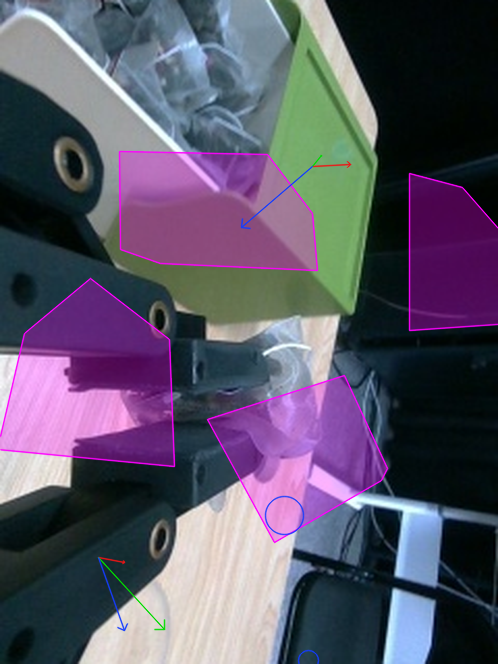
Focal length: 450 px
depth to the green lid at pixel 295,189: 26.3 cm
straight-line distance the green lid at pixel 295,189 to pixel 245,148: 3.6 cm
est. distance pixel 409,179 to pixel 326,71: 132.7 cm
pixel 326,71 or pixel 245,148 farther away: Pixel 326,71
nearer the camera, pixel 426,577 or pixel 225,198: Pixel 225,198
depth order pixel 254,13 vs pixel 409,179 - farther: Pixel 409,179
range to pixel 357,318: 172.0 cm
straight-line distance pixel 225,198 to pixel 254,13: 13.6 cm
